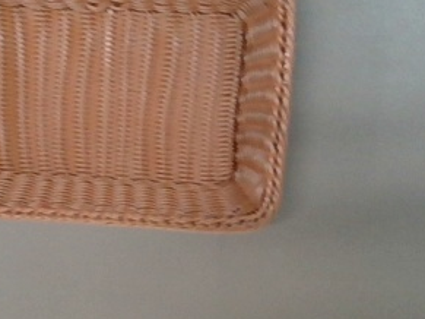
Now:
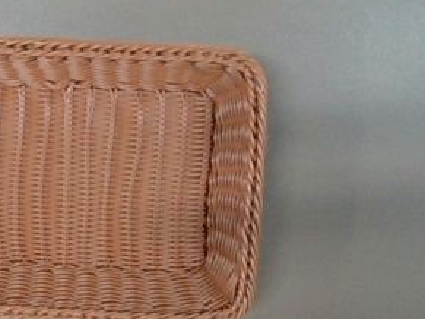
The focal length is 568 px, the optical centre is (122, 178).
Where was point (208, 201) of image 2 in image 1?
[237, 118]
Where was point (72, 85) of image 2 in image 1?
[112, 7]
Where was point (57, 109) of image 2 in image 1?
[98, 30]
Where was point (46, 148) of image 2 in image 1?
[87, 67]
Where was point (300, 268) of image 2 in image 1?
[323, 183]
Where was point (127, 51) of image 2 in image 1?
out of view
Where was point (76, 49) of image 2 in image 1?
out of view
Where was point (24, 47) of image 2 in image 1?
out of view
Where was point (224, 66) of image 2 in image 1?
out of view
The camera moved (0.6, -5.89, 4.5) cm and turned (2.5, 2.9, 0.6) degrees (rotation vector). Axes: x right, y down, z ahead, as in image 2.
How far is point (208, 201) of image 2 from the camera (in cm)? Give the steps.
In image 1: (237, 118)
Lens distortion: small
Without the rotation = (237, 118) rotated by (-2.5, -2.9, -0.6) degrees = (206, 142)
Shift in y = 142 - 201 = -59 px
Pixels from centre = 142 - 178 = -36 px
Depth = (focal length · move down - pixels from centre · move ahead) / shift = (568 · (-5.89) - (-36) · 4.5) / (-59) = (-3345.52 - (-162)) / (-59) = -3183.52 / (-59) = 54.0 cm
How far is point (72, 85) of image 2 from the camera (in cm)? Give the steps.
In image 1: (112, 7)
Lens distortion: small
Without the rotation = (112, 7) rotated by (-2.5, -2.9, -0.6) degrees = (82, 34)
Shift in y = 34 - 85 = -51 px
Pixels from centre = 34 - 178 = -144 px
Depth = (focal length · move down - pixels from centre · move ahead) / shift = (568 · (-5.89) - (-144) · 4.5) / (-51) = (-3345.52 - (-648)) / (-51) = -2697.52 / (-51) = 52.9 cm
